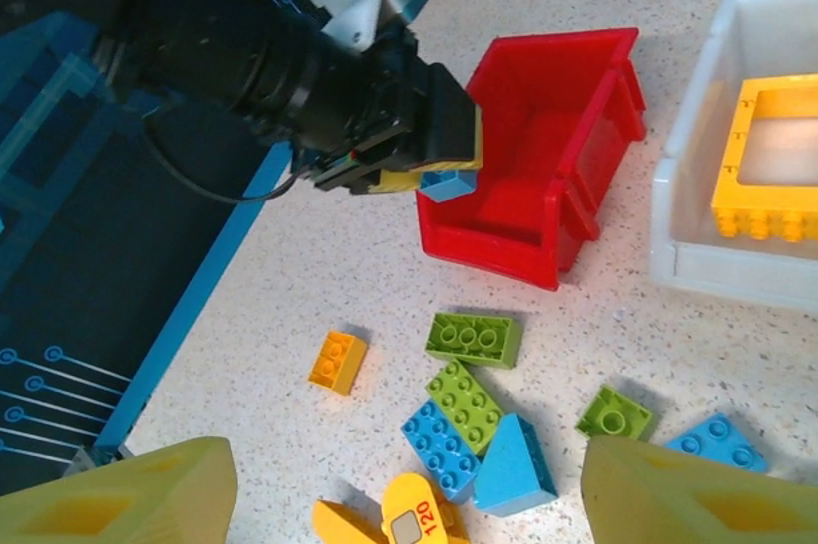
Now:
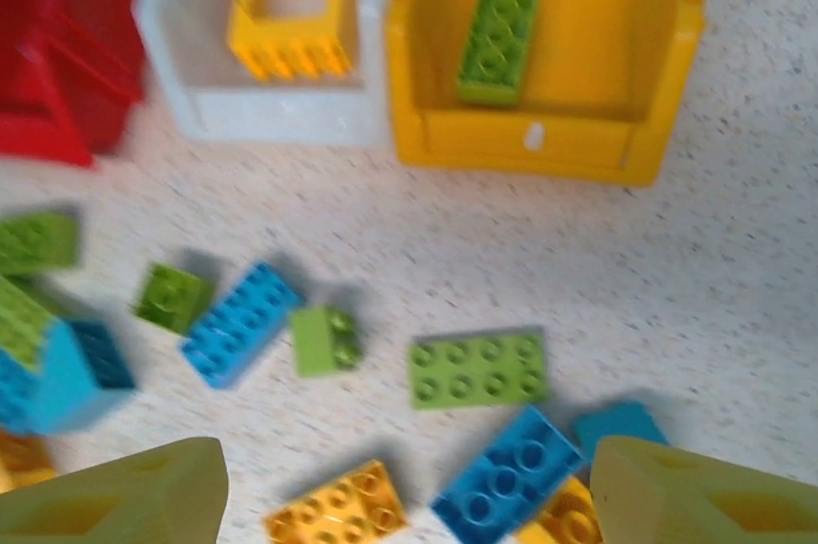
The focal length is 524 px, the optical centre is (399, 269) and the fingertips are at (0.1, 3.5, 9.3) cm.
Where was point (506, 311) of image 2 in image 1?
out of view
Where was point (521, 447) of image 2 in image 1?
out of view
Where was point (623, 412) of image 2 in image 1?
out of view
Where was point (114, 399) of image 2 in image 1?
[539, 499]
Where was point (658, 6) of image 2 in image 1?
out of view
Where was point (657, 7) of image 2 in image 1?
out of view
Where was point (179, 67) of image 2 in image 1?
[672, 223]
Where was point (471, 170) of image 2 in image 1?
out of view
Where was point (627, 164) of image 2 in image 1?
out of view
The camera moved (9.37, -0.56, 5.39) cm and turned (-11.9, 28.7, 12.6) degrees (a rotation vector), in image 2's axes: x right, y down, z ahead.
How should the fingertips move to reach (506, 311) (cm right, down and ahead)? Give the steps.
In image 1: out of view, so can't triangulate
Depth by eye ≈ 25.9 cm
Right of the camera = (x − centre x) × depth / focal length = (506 − 399) × 25.9 / 524 = 5.3 cm
Down from the camera = (y − centre y) × depth / focal length = (311 − 269) × 25.9 / 524 = 2.1 cm
Offset = (right, down, depth) − fingertips = (5.3, 2.1, 25.9) − (0.1, 3.5, 9.3) = (5.2, -1.4, 16.6) cm
Between the fingers? no
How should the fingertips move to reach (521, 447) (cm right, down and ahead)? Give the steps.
In image 1: out of view, so can't triangulate
Depth by eye ≈ 22.3 cm
Right of the camera = (x − centre x) × depth / focal length = (521 − 399) × 22.3 / 524 = 5.2 cm
Down from the camera = (y − centre y) × depth / focal length = (447 − 269) × 22.3 / 524 = 7.6 cm
Offset = (right, down, depth) − fingertips = (5.2, 7.6, 22.3) − (0.1, 3.5, 9.3) = (5.1, 4.1, 13.0) cm
Between the fingers? no
